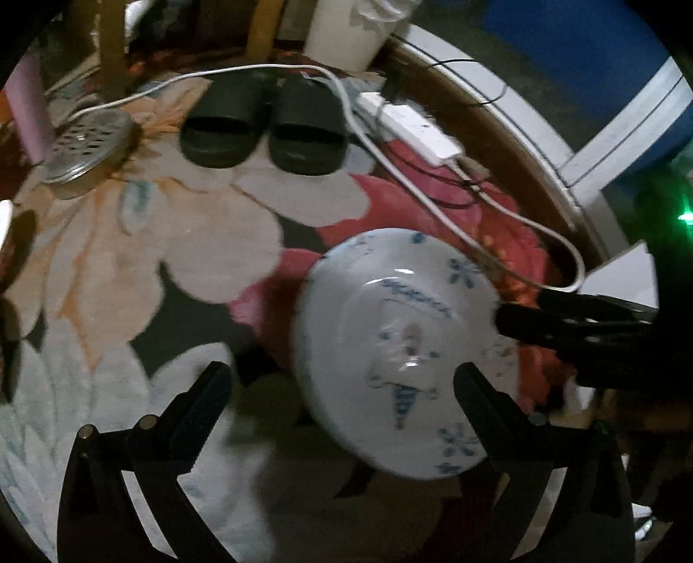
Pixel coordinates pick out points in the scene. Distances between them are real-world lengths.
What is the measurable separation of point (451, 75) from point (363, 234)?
54.8cm

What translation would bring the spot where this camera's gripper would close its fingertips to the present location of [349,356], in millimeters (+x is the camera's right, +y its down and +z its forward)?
(4, 9, 40)

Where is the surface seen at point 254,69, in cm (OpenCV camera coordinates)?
(-15.5, -37.8, 32.1)

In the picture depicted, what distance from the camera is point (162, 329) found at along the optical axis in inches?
6.57

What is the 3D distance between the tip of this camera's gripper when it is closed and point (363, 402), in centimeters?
4.9

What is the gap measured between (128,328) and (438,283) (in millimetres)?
266

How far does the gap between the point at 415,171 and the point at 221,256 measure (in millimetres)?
285

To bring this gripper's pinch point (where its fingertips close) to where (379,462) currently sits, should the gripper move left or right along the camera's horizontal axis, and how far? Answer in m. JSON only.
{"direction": "right", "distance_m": 0.019}

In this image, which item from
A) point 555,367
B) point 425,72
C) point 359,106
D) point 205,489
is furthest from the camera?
point 425,72

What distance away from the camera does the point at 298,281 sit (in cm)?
22.1

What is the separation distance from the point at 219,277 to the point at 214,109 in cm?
19.1

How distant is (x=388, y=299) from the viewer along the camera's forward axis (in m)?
0.21

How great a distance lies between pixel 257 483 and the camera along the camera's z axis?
146mm

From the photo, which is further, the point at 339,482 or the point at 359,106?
the point at 359,106

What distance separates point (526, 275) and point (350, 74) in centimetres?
53.3

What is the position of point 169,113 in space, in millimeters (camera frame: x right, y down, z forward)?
(-244, -245, 248)

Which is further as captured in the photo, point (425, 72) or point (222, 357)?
point (425, 72)

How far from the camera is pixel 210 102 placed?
0.22 metres

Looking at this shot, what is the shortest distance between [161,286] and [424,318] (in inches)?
8.59

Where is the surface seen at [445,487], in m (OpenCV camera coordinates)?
(0.091, 0.179, 0.177)

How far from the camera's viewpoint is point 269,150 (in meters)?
0.26

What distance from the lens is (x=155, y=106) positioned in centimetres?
24.6

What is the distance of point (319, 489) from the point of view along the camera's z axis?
15.8 centimetres

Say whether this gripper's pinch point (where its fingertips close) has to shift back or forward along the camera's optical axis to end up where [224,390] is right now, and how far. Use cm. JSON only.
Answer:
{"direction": "back", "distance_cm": 3.3}

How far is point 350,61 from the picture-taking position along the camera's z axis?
430 millimetres

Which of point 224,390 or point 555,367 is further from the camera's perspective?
point 555,367

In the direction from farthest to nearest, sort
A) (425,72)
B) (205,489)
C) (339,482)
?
(425,72) > (339,482) > (205,489)
